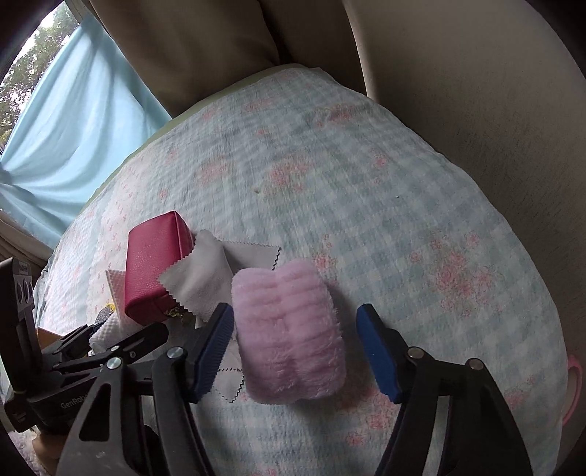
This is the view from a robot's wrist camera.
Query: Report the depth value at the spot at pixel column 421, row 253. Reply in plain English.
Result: The z-distance from the camera to the spot at pixel column 421, row 253 is 12.8 centimeters.
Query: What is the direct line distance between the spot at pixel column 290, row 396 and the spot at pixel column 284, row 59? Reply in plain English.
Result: From the spot at pixel column 290, row 396 to the spot at pixel column 284, row 59 it is 68.3 centimeters.
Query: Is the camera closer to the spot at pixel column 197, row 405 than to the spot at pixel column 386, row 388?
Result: No
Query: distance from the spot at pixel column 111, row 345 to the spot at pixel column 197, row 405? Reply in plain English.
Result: The spot at pixel column 111, row 345 and the spot at pixel column 197, row 405 sit about 8.4 centimeters from each other.
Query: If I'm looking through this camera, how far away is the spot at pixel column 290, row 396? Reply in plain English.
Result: The depth of the spot at pixel column 290, row 396 is 9.4 centimeters.
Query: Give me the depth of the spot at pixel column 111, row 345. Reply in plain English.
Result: From the lens, the spot at pixel column 111, row 345 is about 11.9 centimeters away.
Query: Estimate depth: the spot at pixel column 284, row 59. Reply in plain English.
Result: From the lens, the spot at pixel column 284, row 59 is about 44.3 centimeters away.
